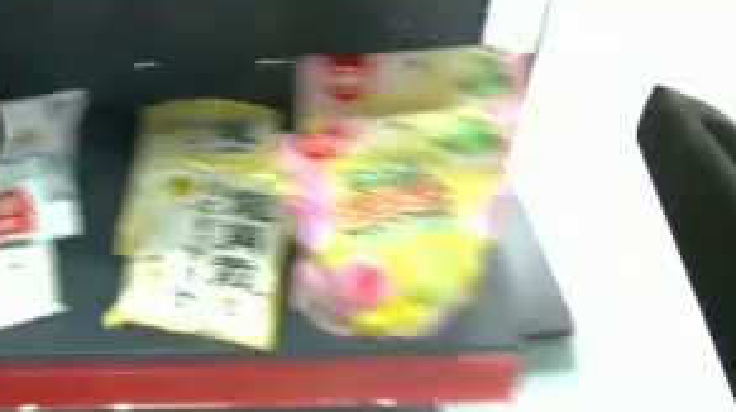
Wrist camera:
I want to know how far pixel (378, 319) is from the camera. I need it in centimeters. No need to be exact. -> The z-distance from the camera to pixel (378, 319) is 69cm.
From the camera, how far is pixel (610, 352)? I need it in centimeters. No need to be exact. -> The z-distance from the camera to pixel (610, 352) is 135cm.
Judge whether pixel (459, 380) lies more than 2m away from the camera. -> no
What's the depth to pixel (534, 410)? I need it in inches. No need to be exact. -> The range from the camera to pixel (534, 410) is 50in.
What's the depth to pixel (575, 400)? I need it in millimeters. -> The distance between the lens and pixel (575, 400) is 1287mm.
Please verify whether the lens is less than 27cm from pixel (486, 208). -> no
